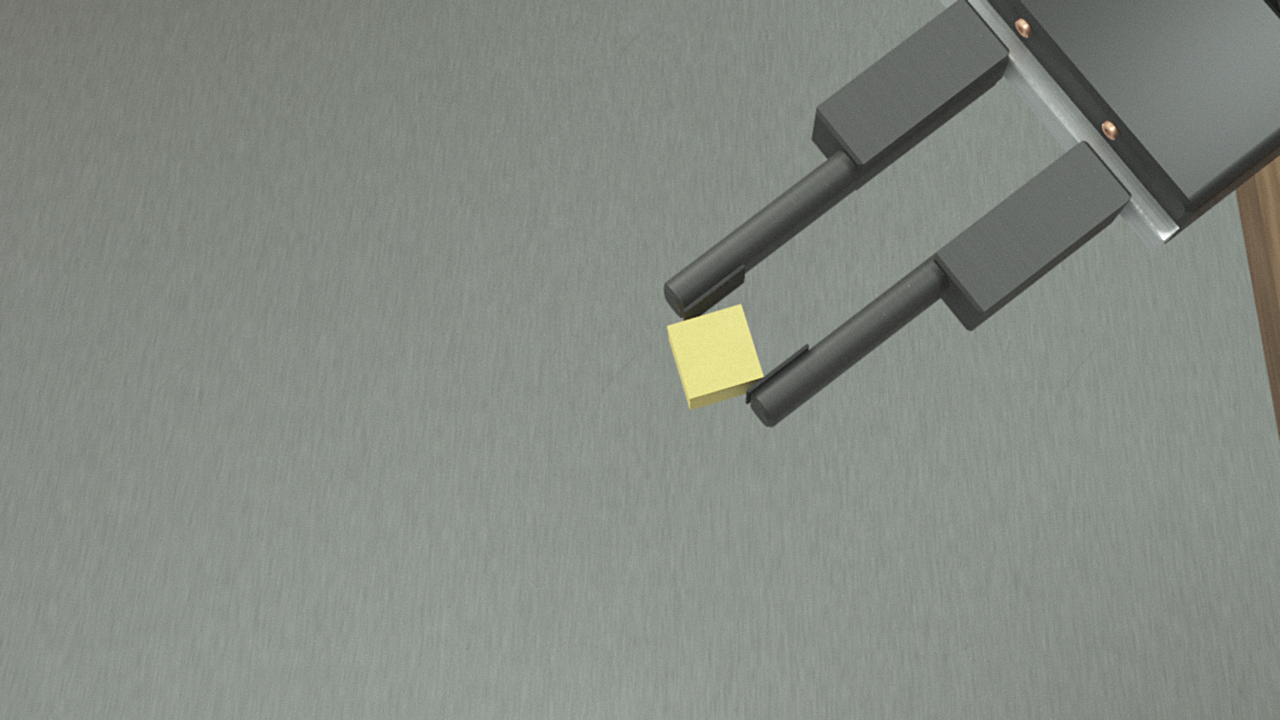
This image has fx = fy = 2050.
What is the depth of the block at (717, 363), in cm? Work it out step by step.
Real size ~ 2.2 cm
Opposite edges: (703, 316), (728, 398)
Apparent size = sqrt((728 - 703)**2 + (398 - 316)**2) = 86 px
Distance = focal length * real size / apparent size = 2050 * 2.2 / 86 = 52.4 cm
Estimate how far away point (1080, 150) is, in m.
0.51
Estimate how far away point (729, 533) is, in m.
1.61
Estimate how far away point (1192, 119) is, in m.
0.51
